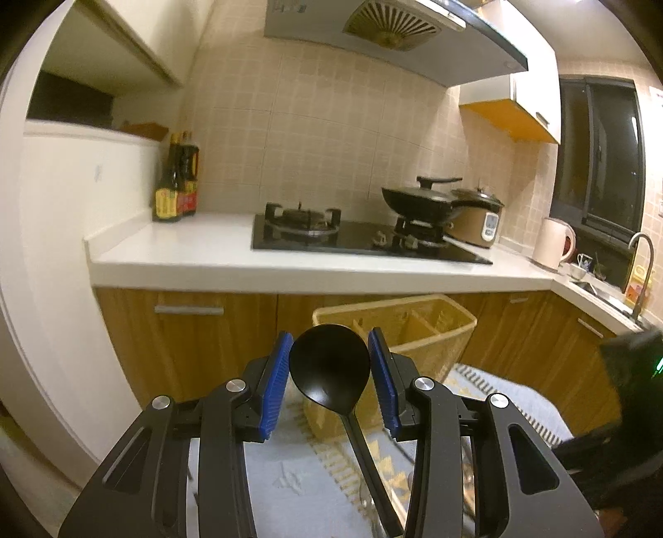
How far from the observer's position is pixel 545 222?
0.857 meters

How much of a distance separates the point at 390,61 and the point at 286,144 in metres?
0.616

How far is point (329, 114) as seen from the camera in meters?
0.865

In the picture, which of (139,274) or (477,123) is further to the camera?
(477,123)

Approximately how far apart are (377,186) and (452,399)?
1.072 meters

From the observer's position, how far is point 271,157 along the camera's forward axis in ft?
2.887

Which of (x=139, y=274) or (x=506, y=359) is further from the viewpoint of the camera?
(x=506, y=359)

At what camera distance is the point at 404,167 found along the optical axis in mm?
1035

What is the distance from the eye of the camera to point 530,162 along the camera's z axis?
1.057 meters

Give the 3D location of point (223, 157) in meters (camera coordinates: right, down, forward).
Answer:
(-0.410, -0.444, 0.825)

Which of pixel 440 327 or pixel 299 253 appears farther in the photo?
pixel 299 253

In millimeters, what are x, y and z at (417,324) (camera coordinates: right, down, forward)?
(108, 63, 304)

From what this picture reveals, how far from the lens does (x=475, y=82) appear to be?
82.3cm

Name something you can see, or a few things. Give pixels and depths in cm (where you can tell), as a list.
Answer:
- wooden utensil organizer [418,335]
- light blue patterned cloth [289,475]: 20.4 cm
- lidded wok [423,203]: 73.2 cm
- black gas hob [356,240]
- rice cooker [481,219]: 94.6 cm
- black ladle [329,370]: 11.3 cm

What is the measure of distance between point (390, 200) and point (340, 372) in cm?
79.3

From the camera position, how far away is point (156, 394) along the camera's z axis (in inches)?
19.12

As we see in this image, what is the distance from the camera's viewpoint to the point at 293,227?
0.678 metres

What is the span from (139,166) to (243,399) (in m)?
0.736
